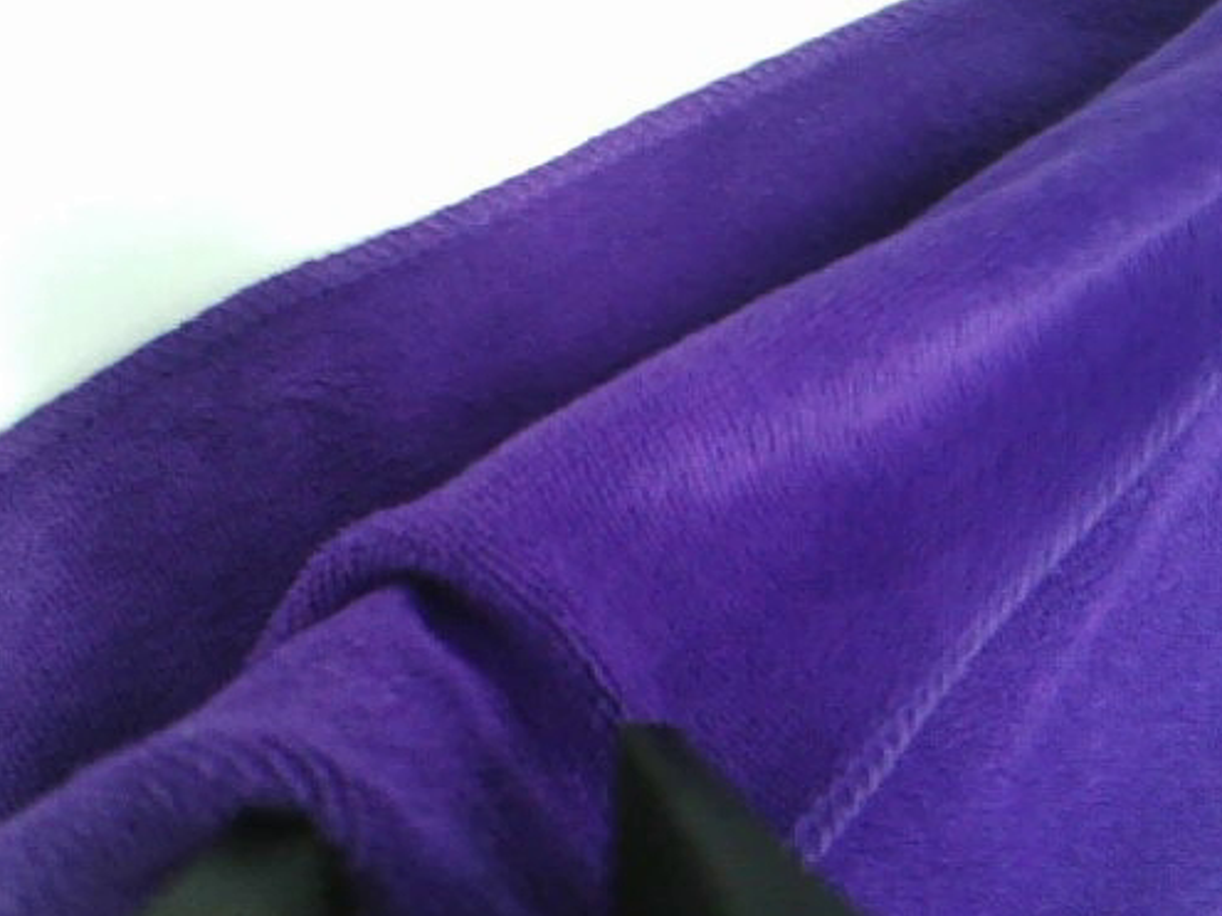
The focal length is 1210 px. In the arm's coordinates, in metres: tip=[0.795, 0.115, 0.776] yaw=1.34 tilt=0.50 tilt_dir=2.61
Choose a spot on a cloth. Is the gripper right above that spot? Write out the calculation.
Cloth: pixel (736, 453)
Going straight down, the gripper lands at: (483, 816)
Gap right in the picture ≈ 0.031 m
Gap up in the picture ≈ 0.039 m
Picture right, in the arm's axes = (cos(yaw), sin(yaw)) = (cos(1.34), sin(1.34)) = (0.229, 0.973)
Picture up, in the arm's axes = (-sin(yaw), cos(yaw)) = (-0.973, 0.229)
Move = gap right · picture right + gap up · picture up = 0.031 · (0.229, 0.973) + 0.039 · (-0.973, 0.229) = (-0.031, 0.039) m
Goal = tip + move = (0.795, 0.115) + (-0.031, 0.039) = (0.764, 0.154) m
Distance to move = √((-0.031)² + 0.039²) = 0.050 m
Lined up (within 0.02 m)? 0.050 ≥ 0.02, so no
